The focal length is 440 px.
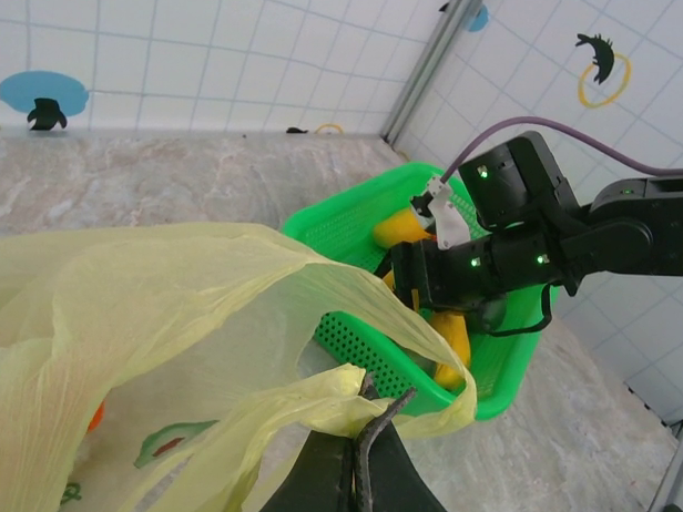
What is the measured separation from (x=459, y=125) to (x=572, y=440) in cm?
58.5

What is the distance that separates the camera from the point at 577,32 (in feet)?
2.205

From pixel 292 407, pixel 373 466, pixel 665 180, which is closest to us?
pixel 373 466

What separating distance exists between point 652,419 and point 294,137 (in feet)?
2.279

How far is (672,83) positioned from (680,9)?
3.69 inches

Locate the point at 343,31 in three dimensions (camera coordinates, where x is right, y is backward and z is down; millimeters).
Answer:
(3, -700, -362)

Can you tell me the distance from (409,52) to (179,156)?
1.613ft

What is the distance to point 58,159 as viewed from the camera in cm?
49.2

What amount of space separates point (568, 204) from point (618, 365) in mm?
509

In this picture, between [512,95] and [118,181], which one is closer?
[118,181]

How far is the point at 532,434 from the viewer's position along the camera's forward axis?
489 mm

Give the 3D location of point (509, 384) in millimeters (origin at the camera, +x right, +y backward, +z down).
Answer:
(152, -388, 115)

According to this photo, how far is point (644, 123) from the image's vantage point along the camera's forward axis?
24.78 inches

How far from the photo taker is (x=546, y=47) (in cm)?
70.8

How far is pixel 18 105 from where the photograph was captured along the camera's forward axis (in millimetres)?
511

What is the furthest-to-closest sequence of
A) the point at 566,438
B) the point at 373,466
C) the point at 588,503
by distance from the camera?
1. the point at 566,438
2. the point at 588,503
3. the point at 373,466

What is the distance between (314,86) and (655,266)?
60.5cm

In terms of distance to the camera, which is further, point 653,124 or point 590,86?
point 590,86

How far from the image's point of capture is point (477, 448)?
0.444m

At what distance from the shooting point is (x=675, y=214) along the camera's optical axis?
0.923ft

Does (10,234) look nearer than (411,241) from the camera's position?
Yes

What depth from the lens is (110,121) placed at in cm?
58.7

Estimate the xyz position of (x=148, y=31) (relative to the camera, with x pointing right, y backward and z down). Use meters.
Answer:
(-0.238, -0.534, -0.276)
